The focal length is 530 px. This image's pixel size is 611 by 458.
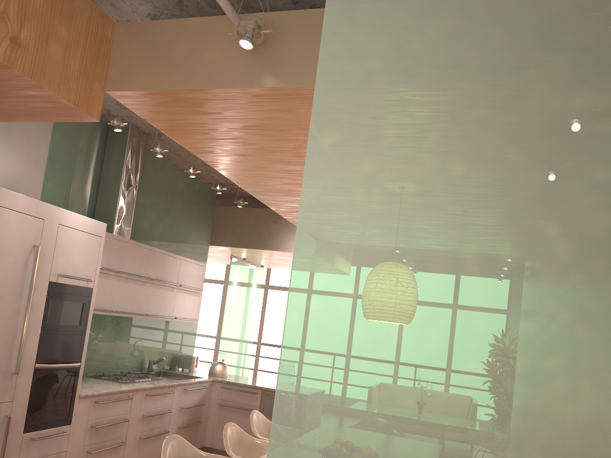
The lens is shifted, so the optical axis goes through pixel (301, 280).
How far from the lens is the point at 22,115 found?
2947mm

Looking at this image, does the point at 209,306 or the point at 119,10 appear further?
the point at 209,306

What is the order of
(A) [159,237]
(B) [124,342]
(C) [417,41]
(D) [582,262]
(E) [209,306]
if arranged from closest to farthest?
(D) [582,262], (C) [417,41], (B) [124,342], (A) [159,237], (E) [209,306]

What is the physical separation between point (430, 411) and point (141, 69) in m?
2.49

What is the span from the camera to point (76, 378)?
13.5 ft

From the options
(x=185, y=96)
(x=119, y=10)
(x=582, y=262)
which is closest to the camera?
(x=582, y=262)

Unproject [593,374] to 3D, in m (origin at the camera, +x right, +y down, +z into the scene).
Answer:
(0.61, 0.20, 1.09)

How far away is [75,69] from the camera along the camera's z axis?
2690 mm

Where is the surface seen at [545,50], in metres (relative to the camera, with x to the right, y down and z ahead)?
(0.56, -0.52, 1.20)

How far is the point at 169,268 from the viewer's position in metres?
5.81

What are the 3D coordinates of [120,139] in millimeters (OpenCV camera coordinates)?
(-1763, -1370, 5120)

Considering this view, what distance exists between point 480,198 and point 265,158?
8.83ft

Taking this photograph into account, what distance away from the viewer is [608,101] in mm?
1147

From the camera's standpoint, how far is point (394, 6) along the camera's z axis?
1325mm

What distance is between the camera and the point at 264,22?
2.65 meters

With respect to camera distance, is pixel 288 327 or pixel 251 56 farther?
pixel 251 56

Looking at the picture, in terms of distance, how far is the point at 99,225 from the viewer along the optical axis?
421cm

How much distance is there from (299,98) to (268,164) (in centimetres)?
121

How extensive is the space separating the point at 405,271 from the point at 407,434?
37cm

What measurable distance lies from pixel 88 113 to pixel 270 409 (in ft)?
13.6

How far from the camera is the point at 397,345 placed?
4.00 ft

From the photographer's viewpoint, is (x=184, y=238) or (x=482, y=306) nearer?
(x=482, y=306)

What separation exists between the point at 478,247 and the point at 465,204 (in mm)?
104
